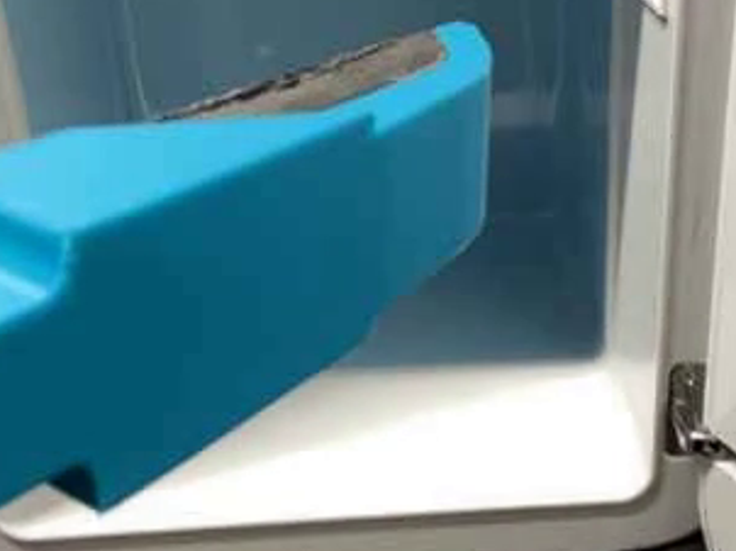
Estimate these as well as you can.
1. Please report the distance between the lens and the point at 681,93. Round it.
Approximately 0.28 m
2. If you measured straight from the point at 681,93 to the point at 247,13 with a ruler, what would you get? Round it.
Approximately 0.22 m
3. How far apart are the point at 49,520 and the point at 547,435 in real space, point to point? Round it.
Approximately 0.16 m
